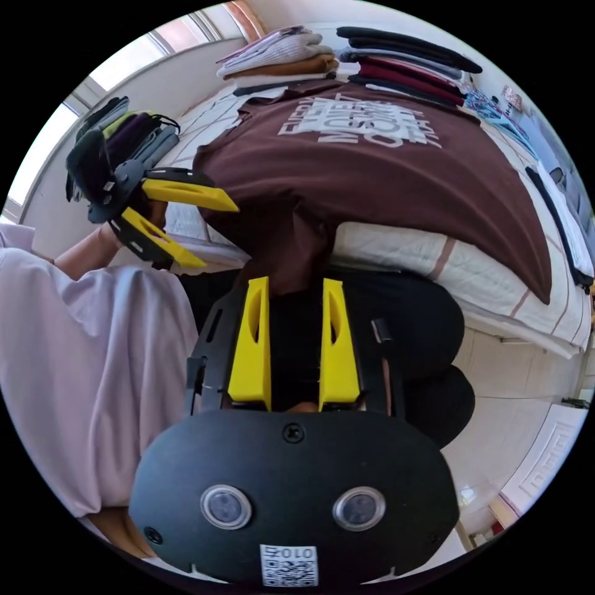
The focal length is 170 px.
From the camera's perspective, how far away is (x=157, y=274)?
229mm

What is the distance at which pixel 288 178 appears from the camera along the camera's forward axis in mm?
191

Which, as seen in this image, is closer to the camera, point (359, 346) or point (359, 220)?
point (359, 346)

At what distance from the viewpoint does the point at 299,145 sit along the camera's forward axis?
0.633 ft

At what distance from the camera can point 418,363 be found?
174 millimetres

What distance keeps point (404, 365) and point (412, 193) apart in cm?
20.8

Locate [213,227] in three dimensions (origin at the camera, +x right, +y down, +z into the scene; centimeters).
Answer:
(-14.0, -12.9, 26.4)

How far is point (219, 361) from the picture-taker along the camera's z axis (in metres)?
0.070

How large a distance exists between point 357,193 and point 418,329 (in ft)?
0.594

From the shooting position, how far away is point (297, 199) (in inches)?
7.60

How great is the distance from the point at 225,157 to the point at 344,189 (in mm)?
223

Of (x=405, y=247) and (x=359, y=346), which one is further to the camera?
(x=405, y=247)

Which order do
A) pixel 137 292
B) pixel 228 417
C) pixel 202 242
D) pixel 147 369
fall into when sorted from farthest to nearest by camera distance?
1. pixel 202 242
2. pixel 137 292
3. pixel 147 369
4. pixel 228 417

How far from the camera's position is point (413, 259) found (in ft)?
0.648

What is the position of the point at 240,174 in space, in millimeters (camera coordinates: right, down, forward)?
(-84, -196, 216)

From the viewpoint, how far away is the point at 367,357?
72mm

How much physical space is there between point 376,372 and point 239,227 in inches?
10.47

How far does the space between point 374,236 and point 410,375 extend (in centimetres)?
17.8

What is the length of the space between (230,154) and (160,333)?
30.4 cm

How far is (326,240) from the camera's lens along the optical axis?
0.210 meters

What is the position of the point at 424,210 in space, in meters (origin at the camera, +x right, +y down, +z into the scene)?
(0.155, -0.111, 0.157)

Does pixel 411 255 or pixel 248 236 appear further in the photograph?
pixel 248 236

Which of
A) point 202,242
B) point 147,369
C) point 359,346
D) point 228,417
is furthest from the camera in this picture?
point 202,242
